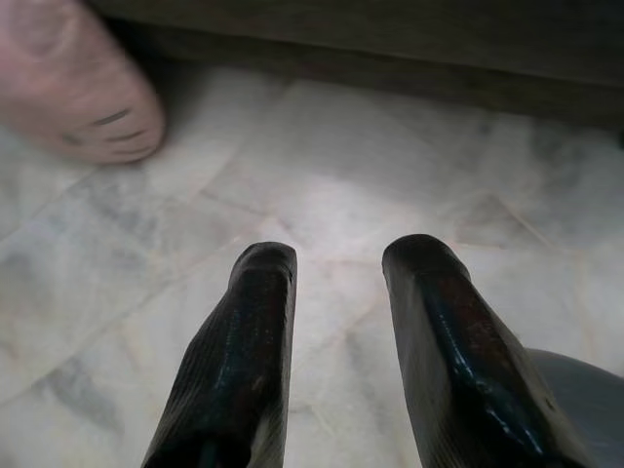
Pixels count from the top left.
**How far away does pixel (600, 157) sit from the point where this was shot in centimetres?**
64.0

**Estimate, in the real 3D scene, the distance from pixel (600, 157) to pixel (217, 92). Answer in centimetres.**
70.0

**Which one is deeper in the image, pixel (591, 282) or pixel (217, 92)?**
pixel (217, 92)

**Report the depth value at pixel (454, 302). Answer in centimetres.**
6.5

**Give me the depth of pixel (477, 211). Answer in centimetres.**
64.6

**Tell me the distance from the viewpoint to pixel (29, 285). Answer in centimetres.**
81.9

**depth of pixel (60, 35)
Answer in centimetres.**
53.4

